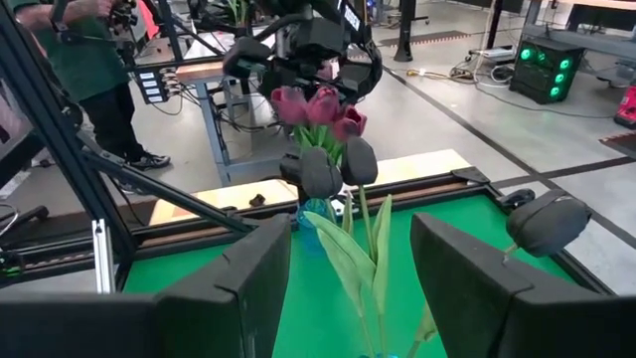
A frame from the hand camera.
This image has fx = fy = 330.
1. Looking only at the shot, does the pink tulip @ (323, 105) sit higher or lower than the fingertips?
higher
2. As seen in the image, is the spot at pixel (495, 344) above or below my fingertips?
below
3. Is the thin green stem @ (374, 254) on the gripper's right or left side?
right
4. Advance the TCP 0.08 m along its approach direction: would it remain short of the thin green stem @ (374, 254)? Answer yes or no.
yes
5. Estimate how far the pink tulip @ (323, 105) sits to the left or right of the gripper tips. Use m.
0.003 m to the left
